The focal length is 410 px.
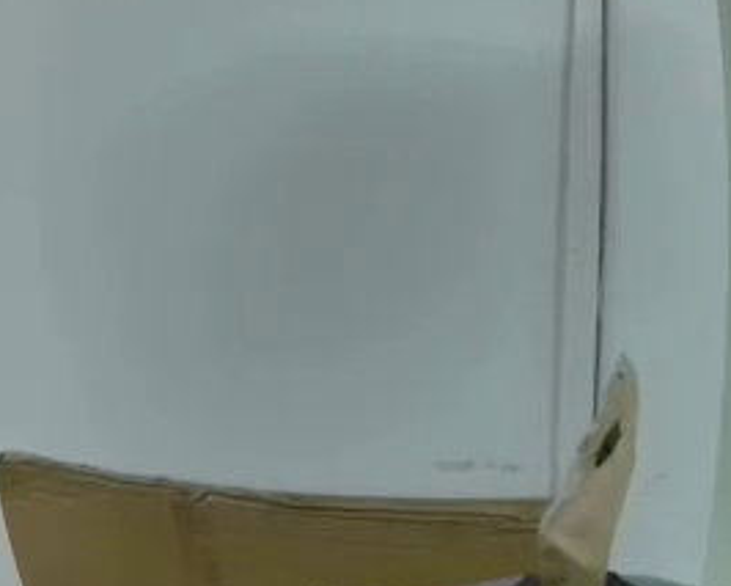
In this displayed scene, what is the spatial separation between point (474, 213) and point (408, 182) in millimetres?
56

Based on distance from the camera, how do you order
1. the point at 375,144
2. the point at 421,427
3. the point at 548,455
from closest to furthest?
the point at 548,455
the point at 421,427
the point at 375,144

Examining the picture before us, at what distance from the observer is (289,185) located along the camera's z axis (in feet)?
1.179

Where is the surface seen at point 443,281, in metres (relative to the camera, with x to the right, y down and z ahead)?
(0.056, -0.009, 0.312)

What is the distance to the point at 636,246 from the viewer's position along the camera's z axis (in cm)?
25.2

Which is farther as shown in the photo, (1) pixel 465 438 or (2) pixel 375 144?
(2) pixel 375 144

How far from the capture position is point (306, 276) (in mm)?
345

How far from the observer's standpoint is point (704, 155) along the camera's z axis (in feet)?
0.790

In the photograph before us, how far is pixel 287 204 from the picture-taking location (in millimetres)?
358

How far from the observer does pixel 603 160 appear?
277mm

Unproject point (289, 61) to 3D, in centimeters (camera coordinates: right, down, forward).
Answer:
(-7.6, -19.8, 37.8)

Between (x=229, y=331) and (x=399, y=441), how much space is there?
0.163m

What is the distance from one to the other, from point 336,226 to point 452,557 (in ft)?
0.849

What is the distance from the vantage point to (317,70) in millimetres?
369

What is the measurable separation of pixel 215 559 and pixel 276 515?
7.4cm

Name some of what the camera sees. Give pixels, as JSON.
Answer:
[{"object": "wrapped toothbrush", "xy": [589, 532]}]

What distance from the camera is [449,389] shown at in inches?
11.84

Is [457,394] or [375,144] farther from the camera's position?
[375,144]
